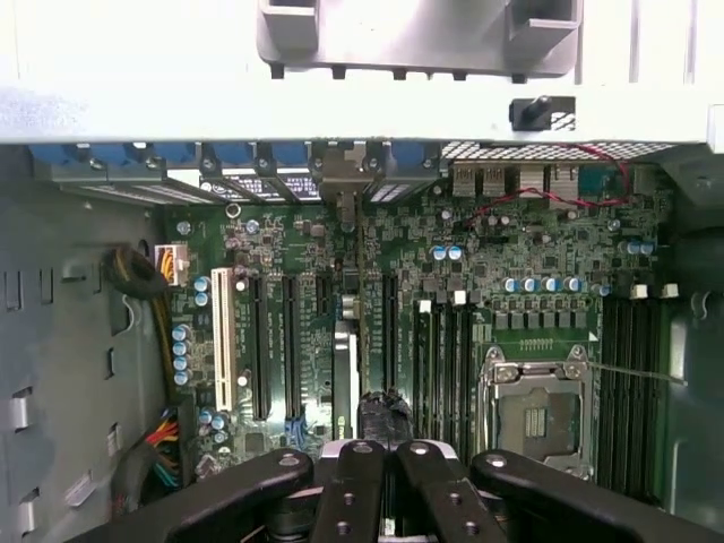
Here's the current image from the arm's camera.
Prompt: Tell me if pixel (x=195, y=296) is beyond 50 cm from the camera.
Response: nope

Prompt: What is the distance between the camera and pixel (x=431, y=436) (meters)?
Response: 0.286 m

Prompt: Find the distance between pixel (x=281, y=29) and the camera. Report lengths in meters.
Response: 0.260 m

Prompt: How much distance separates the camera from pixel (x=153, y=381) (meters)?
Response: 0.264 m

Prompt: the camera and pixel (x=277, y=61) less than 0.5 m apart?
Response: yep

